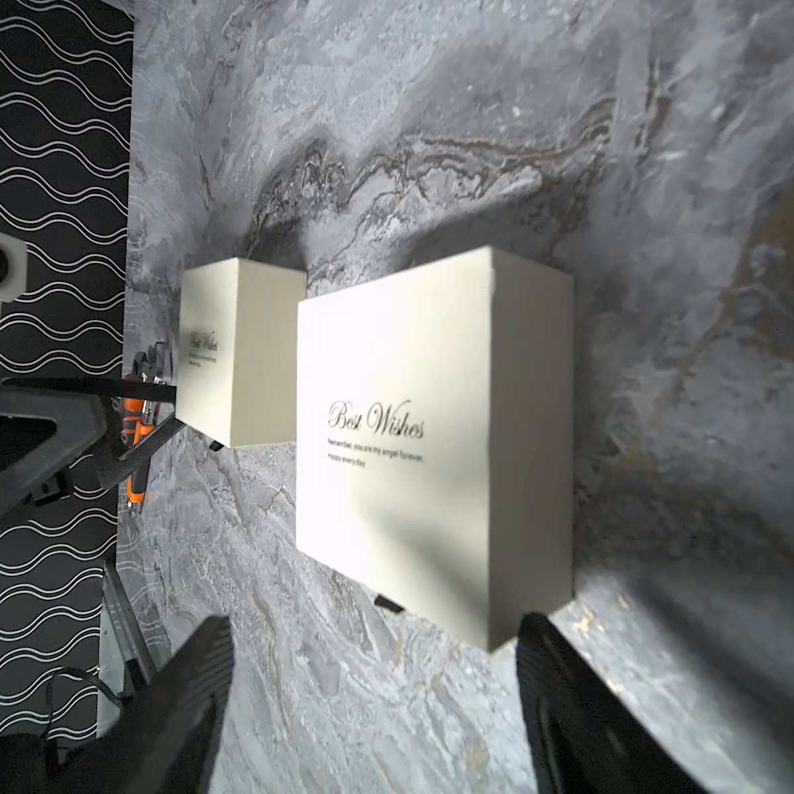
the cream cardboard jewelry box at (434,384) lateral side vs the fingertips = right
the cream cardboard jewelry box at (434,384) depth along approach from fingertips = 30 mm
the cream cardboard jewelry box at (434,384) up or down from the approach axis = up
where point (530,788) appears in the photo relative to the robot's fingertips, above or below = below
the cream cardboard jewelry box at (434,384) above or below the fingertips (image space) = above
